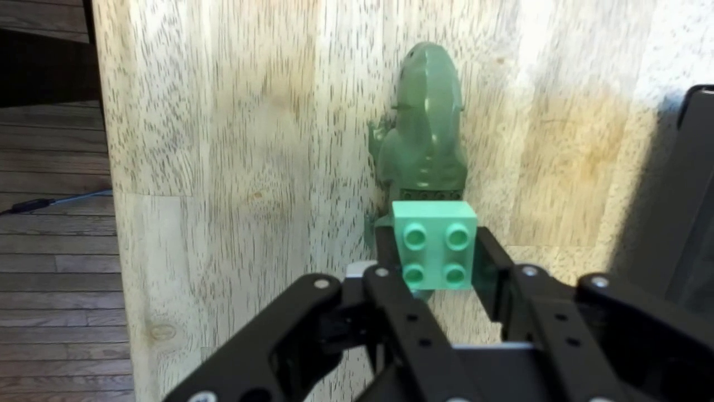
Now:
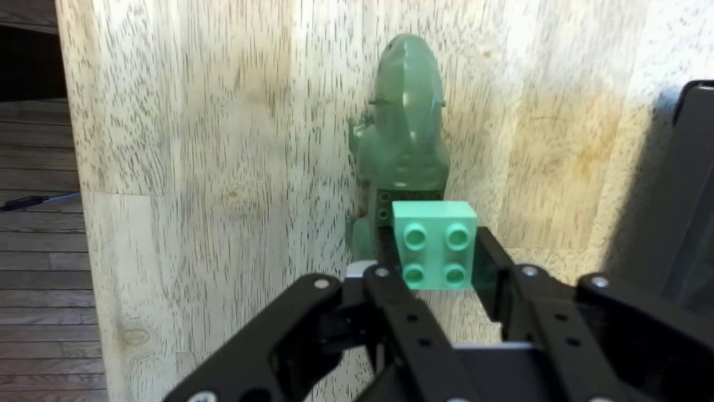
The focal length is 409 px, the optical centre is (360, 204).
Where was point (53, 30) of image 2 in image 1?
[61, 35]
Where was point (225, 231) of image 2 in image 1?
[250, 230]
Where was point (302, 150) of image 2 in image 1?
[324, 152]
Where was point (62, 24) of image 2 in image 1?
[100, 34]
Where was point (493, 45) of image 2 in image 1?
[506, 52]
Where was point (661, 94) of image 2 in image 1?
[666, 97]
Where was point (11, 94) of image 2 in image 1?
[25, 99]
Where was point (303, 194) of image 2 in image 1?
[324, 194]
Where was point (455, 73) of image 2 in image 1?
[470, 78]
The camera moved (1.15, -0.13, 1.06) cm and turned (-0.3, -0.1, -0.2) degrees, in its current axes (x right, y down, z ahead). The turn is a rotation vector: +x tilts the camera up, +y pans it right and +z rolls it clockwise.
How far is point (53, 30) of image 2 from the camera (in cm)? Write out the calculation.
In image 1: (61, 35)
Lens distortion: small
Corrected for the turn = (61, 35) rotated by (0.3, 0.1, 0.2) degrees = (62, 32)
Shift in x = 62 - 53 = 9 px, too small to triangulate
Depth by eye: about 94.9 cm
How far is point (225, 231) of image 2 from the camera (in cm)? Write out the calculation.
In image 1: (250, 230)
Lens distortion: small
Corrected for the turn = (250, 230) rotated by (0.3, 0.1, 0.2) degrees = (251, 227)
Shift in x = 251 - 225 = 26 px
Pixels from centre = 251 - 360 = -109 px
Depth = (focal length * move right - pixels from centre * move ahead) / shift = (409 * 1.15 - (-109) * 1.06) / 26 = (470.35 - (-115.54)) / 26 = 585.89 / 26 = 22.5 cm
